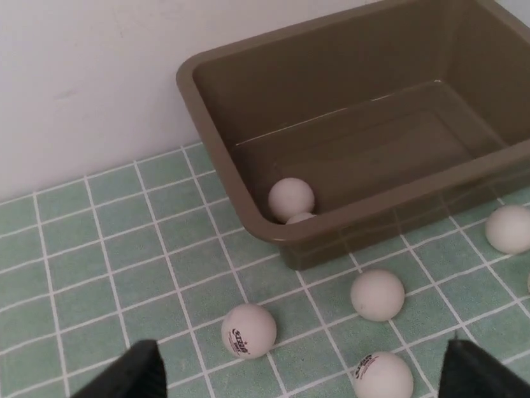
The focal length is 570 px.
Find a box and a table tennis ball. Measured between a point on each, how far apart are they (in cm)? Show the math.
Box: at (402, 101), depth ≈ 59.6 cm
Table tennis ball: at (385, 383), depth ≈ 37.2 cm
Gap across the image ≈ 24.2 cm
Depth gap = 59.6 − 37.2 = 22.4 cm
Total distance = √(gap across the image² + depth gap²) = √(24.2² + 22.4²) = 33.0 cm
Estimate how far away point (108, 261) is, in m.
0.49
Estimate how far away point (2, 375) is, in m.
0.43
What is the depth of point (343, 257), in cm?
48.0
